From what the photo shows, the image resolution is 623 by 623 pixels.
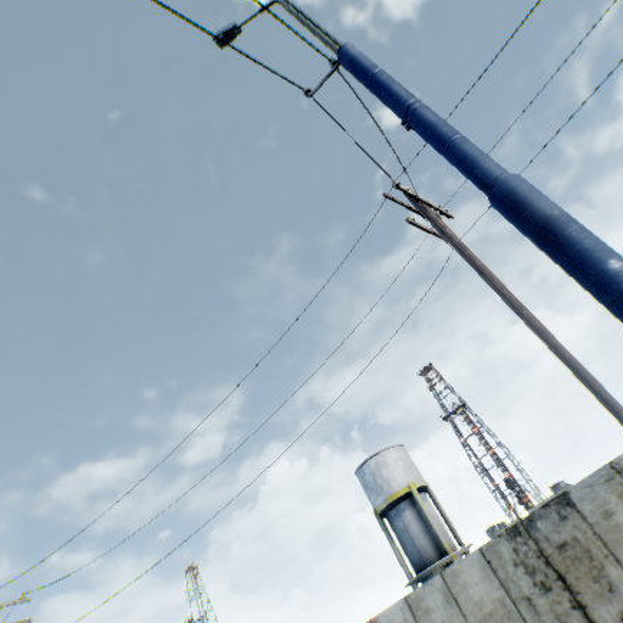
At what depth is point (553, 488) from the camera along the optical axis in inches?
2600

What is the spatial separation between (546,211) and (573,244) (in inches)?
12.8

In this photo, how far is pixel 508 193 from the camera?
11.0 feet

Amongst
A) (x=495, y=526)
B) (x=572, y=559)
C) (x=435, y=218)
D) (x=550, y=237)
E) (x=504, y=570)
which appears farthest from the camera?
(x=495, y=526)

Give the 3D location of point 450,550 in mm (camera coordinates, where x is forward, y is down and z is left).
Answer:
(28081, 14567, -8587)

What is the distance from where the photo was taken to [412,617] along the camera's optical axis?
11659mm

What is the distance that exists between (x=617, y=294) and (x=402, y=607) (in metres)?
11.9

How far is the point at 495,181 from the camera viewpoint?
3.46 m

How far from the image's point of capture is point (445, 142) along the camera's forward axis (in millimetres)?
3833

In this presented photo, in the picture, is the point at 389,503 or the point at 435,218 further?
the point at 389,503

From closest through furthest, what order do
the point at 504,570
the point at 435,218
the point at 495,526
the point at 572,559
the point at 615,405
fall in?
the point at 615,405, the point at 435,218, the point at 572,559, the point at 504,570, the point at 495,526

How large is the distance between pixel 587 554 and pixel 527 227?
9.99 m

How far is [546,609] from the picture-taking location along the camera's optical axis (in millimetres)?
10090

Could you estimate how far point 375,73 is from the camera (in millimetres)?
4537

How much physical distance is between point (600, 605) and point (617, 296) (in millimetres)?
10179

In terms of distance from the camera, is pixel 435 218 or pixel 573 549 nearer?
pixel 435 218

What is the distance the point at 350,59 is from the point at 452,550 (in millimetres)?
31054

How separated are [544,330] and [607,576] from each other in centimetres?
616

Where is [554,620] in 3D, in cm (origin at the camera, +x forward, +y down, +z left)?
(995, 674, -535)

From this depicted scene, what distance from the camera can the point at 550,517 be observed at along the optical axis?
34.4ft

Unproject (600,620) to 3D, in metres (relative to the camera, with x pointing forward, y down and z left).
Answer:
(9.49, 6.45, -6.09)

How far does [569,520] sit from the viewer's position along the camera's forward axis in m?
10.3

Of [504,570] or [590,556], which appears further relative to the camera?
[504,570]
